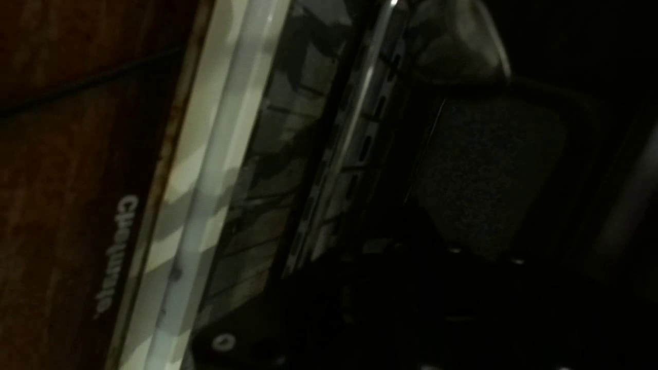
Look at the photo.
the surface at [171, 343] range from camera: 140 mm.
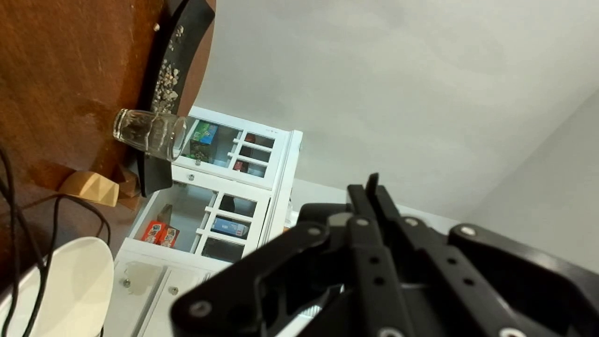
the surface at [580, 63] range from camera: 1837 mm.
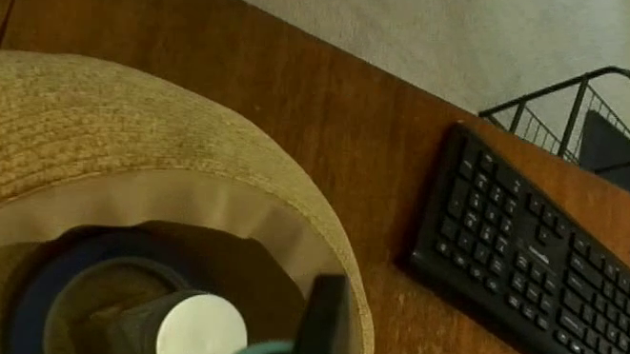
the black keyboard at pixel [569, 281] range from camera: 575 mm.
